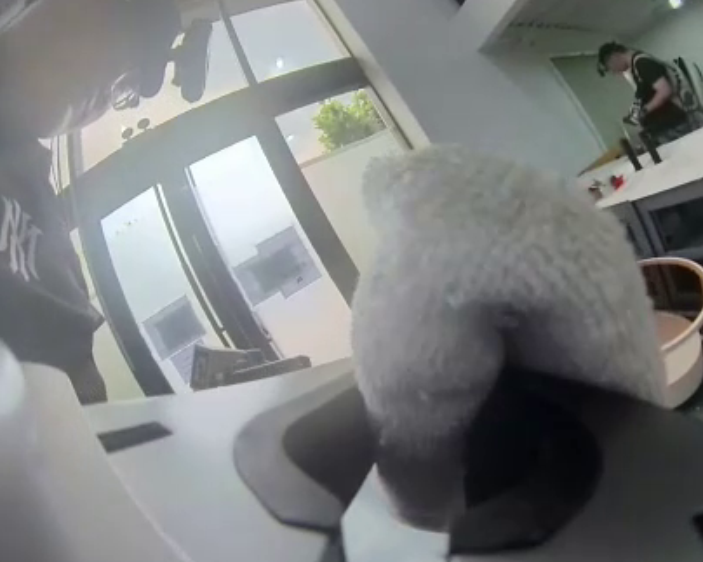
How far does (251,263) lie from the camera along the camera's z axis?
1922 mm

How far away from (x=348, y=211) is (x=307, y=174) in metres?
0.45

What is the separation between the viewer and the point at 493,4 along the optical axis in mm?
1336

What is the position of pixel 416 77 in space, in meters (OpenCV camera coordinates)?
(0.482, -1.711, 1.751)

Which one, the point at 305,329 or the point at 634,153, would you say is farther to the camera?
the point at 305,329

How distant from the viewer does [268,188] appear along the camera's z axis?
1.95 metres

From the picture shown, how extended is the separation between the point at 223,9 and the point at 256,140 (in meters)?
1.78

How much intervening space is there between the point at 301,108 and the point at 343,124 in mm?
392

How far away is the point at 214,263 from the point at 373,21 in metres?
2.47

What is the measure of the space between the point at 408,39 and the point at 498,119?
1.17m

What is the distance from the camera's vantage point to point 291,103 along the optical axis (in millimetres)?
1937

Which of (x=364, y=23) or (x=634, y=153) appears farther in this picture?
(x=364, y=23)

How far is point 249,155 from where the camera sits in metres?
1.93

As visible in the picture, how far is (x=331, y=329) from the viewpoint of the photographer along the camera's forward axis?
199.9 cm

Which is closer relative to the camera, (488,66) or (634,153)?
(634,153)

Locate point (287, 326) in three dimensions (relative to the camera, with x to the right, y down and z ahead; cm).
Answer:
(-45.4, 32.6, 195.3)

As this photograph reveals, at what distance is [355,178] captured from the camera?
2042 millimetres

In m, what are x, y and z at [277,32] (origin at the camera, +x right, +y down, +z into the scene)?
(-0.903, -2.383, 1.944)

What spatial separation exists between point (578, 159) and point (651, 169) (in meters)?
1.97

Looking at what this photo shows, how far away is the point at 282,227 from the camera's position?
1.96 m

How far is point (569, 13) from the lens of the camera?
153.4 centimetres
